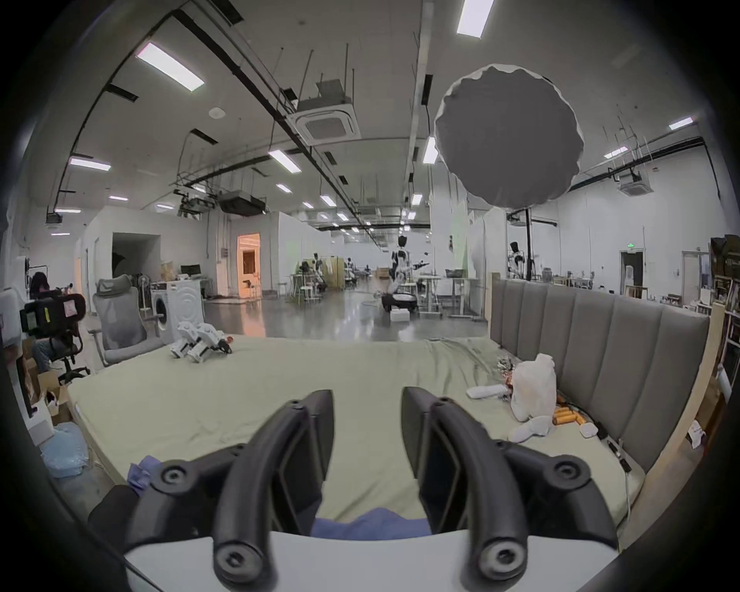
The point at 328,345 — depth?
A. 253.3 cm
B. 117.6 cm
B. 117.6 cm
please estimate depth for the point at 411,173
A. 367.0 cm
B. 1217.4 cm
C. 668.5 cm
C. 668.5 cm
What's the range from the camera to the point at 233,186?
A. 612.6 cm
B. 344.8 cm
A. 612.6 cm
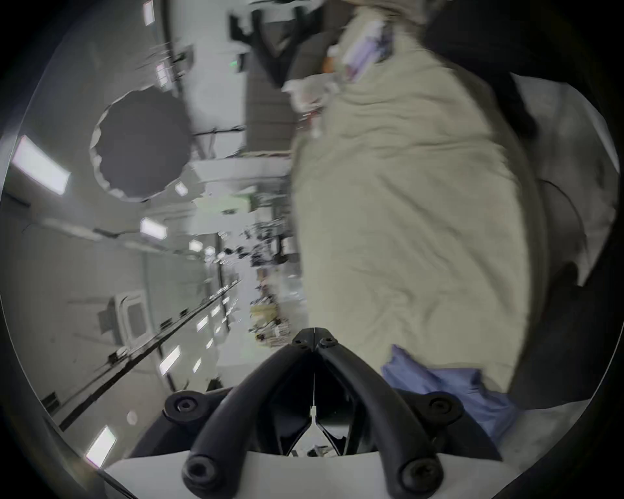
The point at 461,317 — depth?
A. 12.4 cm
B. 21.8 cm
B. 21.8 cm
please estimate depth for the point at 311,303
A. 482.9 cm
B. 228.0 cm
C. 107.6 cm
C. 107.6 cm
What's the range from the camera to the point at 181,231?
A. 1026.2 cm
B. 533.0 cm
B. 533.0 cm
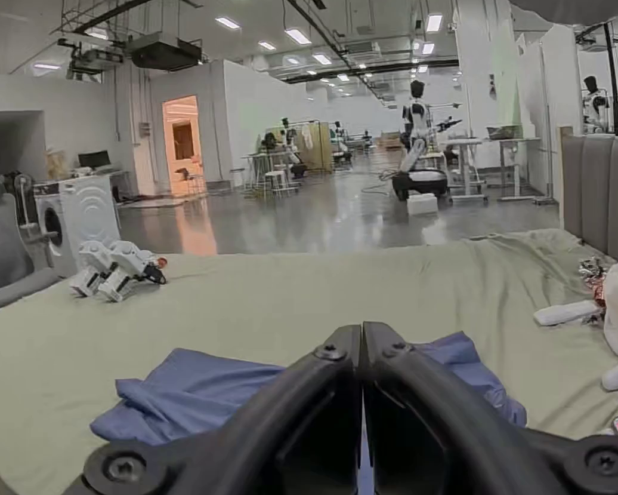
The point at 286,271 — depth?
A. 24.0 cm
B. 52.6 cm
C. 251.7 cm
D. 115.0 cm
D. 115.0 cm
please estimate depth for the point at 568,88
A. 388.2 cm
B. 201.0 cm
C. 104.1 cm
B. 201.0 cm
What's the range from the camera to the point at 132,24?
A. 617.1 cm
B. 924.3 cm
A. 617.1 cm
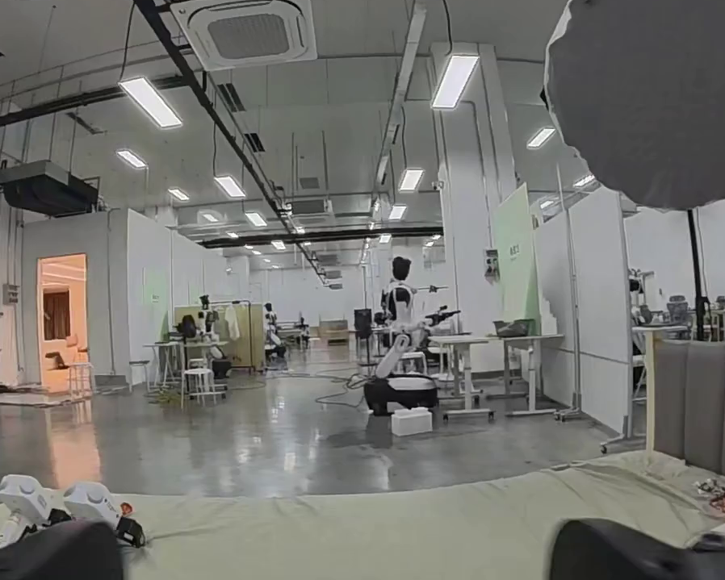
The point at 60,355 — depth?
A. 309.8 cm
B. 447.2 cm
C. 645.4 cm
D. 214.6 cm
C. 645.4 cm
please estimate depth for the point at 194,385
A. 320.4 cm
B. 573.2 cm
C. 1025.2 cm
B. 573.2 cm
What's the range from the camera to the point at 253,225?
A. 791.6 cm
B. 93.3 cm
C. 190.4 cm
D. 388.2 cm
A. 791.6 cm
